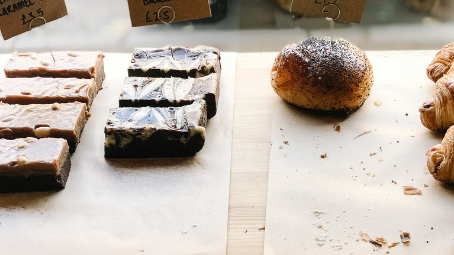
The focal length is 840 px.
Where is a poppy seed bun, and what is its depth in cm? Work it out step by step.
Pixel: (323, 76)
Opposite edges: (271, 70), (373, 80)
Size in pixels = sqrt((373 - 271)^2 + (80 - 70)^2) = 102 px
Actual size ≈ 10.8 cm
Depth = focal length * actual size / size in pixels = 840 * 10.8 / 102 = 88.9 cm
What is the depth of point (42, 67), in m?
0.914
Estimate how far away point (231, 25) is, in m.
1.177
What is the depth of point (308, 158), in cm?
83.5
